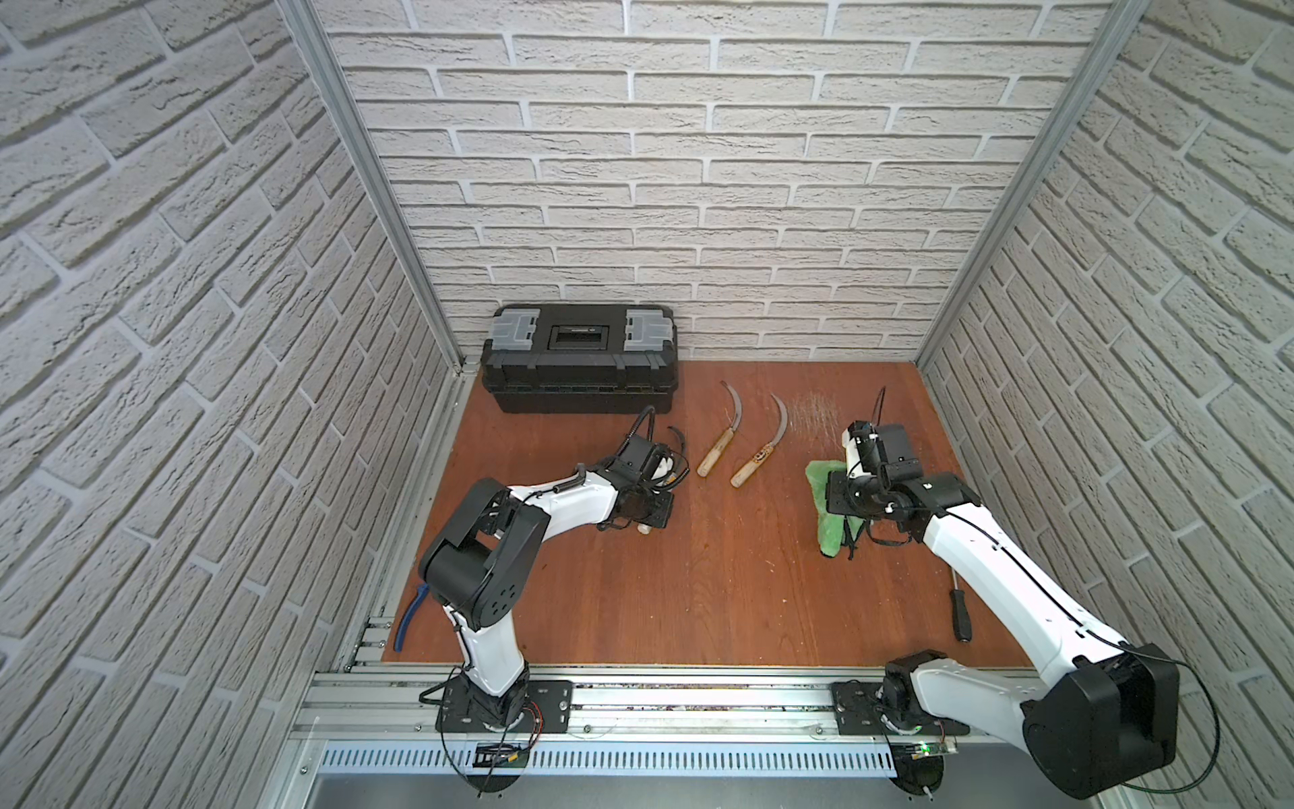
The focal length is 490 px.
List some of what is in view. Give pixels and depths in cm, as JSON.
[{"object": "black plastic toolbox", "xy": [581, 358], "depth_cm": 99.8}]
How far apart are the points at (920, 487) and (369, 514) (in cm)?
92.8
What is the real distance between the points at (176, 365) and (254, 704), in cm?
46.8
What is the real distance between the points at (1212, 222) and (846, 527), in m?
0.607
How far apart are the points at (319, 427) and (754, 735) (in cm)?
82.9
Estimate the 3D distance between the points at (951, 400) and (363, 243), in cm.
128.5
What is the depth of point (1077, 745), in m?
0.404
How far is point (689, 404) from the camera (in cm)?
114.0
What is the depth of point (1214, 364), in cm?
59.4
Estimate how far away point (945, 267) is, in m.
1.076
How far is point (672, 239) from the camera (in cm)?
102.0
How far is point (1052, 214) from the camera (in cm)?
85.6
